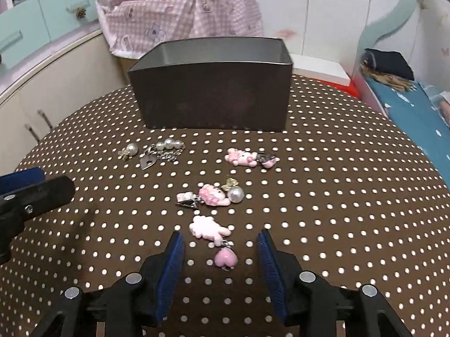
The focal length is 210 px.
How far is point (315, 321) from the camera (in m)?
0.052
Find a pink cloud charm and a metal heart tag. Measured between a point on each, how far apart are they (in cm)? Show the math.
Pink cloud charm: pixel (209, 228), depth ≈ 12.9 cm
Metal heart tag: pixel (147, 160), depth ≈ 17.9 cm
Gap in the image plane ≈ 7.4 cm
Depth gap = 17.9 − 12.9 = 5.0 cm
Total distance = √(gap in the image plane² + depth gap²) = √(7.4² + 5.0²) = 8.9 cm
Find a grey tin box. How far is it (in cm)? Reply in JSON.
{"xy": [212, 95], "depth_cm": 16.9}
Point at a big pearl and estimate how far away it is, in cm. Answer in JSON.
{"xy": [236, 195], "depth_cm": 14.3}
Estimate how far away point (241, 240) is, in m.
0.131
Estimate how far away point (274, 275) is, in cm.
8.3
